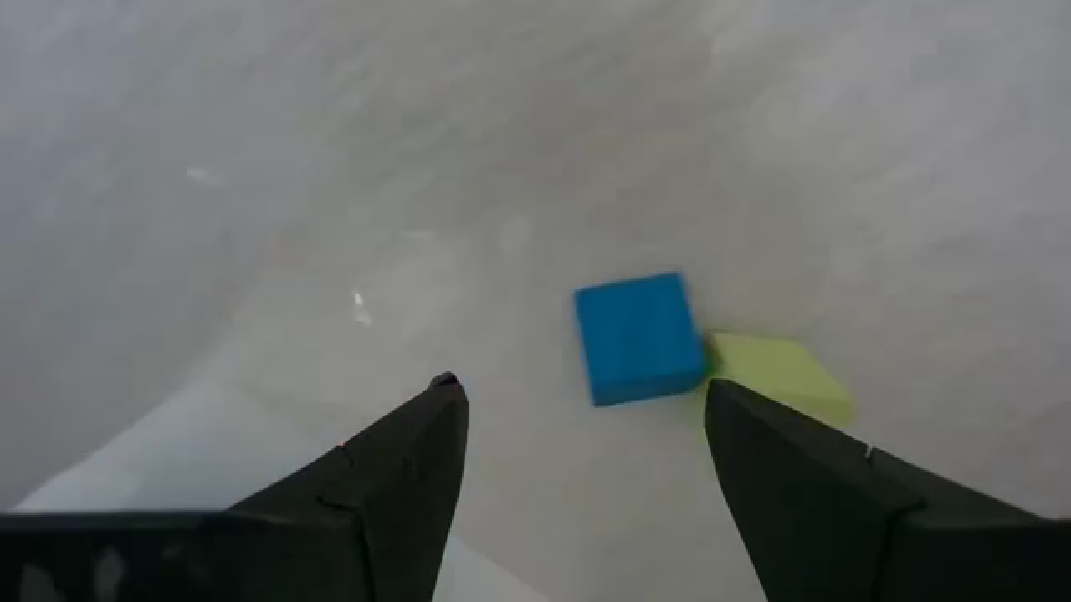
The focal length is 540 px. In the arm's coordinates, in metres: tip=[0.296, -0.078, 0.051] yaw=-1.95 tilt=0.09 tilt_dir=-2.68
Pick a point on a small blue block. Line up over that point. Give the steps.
Small blue block: pixel (638, 338)
Going straight down, the gripper lands at: (566, 311)
Offset right in the picture ≈ 0.017 m
Offset up in the picture ≈ -0.003 m
Picture right, in the arm's axes = (cos(yaw), sin(yaw)) = (cos(-1.95), sin(-1.95)) = (-0.370, -0.929)
Picture up, in the arm's axes = (-sin(yaw), cos(yaw)) = (0.929, -0.370)
Move = offset right · picture right + offset up · picture up = 0.017 · (-0.370, -0.929) + (-0.003) · (0.929, -0.370) = (-0.009, -0.015) m
Goal = tip + move = (0.296, -0.078) + (-0.009, -0.015) = (0.287, -0.093) m
Distance to move = √((-0.009)² + (-0.015)²) = 0.017 m
Lined up before the move (within 0.02 m)? 0.017 < 0.02, so yes
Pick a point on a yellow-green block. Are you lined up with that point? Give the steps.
Yellow-green block: pixel (778, 377)
Going straight down, the gripper lands at: (566, 311)
Offset right in the picture ≈ 0.055 m
Offset up in the picture ≈ -0.013 m
Picture right, in the arm's axes = (cos(yaw), sin(yaw)) = (cos(-1.95), sin(-1.95)) = (-0.370, -0.929)
Picture up, in the arm's axes = (-sin(yaw), cos(yaw)) = (0.929, -0.370)
Move = offset right · picture right + offset up · picture up = 0.055 · (-0.370, -0.929) + (-0.013) · (0.929, -0.370) = (-0.032, -0.046) m
Goal = tip + move = (0.296, -0.078) + (-0.032, -0.046) = (0.264, -0.124) m
Distance to move = √((-0.032)² + (-0.046)²) = 0.056 m
Lined up (within 0.02 m)? 0.056 ≥ 0.02, so no
